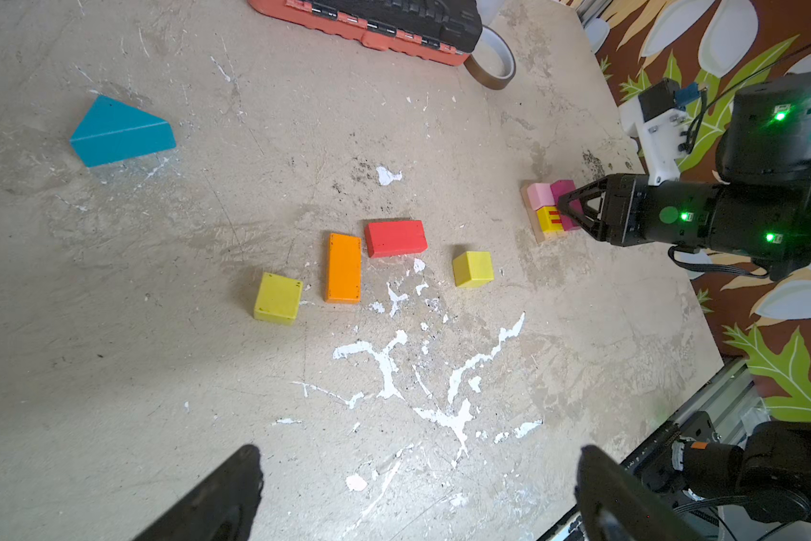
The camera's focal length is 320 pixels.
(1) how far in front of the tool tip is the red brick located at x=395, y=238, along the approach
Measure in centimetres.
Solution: 24.0
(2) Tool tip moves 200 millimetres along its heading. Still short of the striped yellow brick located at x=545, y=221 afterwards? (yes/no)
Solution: Yes
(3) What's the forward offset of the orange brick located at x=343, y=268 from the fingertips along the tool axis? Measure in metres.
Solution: 0.200
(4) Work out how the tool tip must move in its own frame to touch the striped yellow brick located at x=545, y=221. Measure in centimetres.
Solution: right by 16.5, down by 3.0 and forward by 33.5
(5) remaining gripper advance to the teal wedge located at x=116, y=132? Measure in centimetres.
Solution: 18.5
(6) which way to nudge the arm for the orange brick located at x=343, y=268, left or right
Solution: left
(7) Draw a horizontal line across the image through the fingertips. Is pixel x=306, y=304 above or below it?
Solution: Above
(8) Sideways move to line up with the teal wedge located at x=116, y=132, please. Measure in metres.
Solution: left by 0.207
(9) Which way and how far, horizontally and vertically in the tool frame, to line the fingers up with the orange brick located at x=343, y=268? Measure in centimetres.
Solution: left by 6.4 and down by 2.9
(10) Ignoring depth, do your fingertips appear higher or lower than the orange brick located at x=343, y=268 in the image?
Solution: Lower
